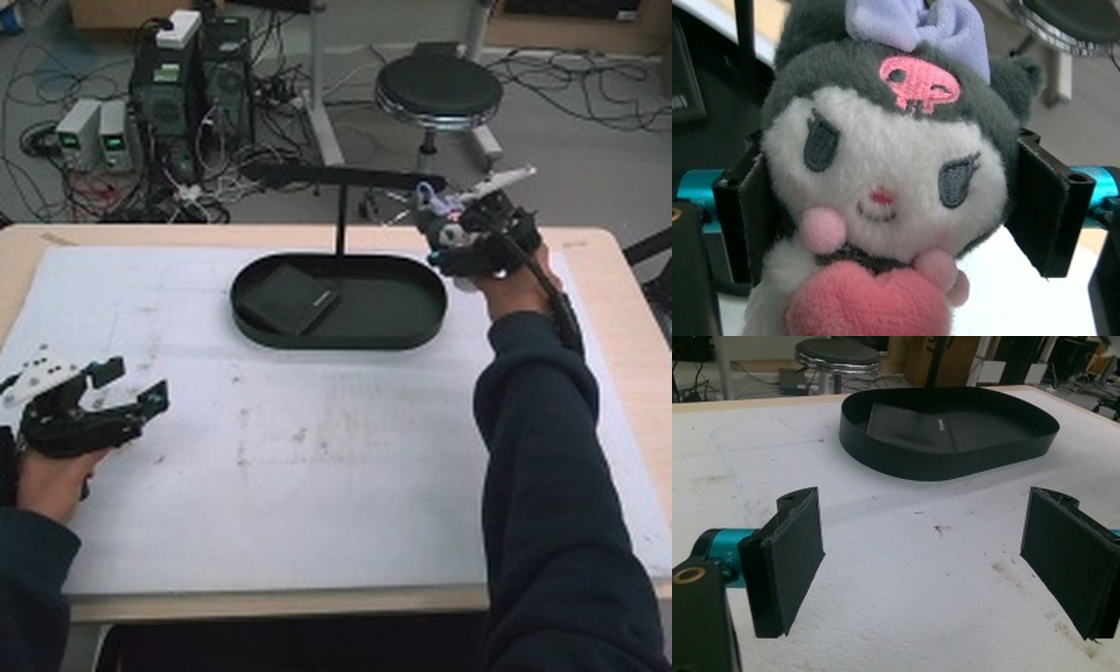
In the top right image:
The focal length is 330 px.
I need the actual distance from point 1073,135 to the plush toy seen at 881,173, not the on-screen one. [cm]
roughly 155.9 centimeters

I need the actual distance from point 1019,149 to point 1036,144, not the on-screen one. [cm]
roughly 0.6 centimeters

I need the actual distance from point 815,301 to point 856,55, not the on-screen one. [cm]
roughly 5.8 centimeters

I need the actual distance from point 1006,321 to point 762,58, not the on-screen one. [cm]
roughly 27.3 centimeters

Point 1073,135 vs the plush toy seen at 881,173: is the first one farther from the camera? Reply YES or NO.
YES

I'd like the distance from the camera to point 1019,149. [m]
roughly 0.097 meters

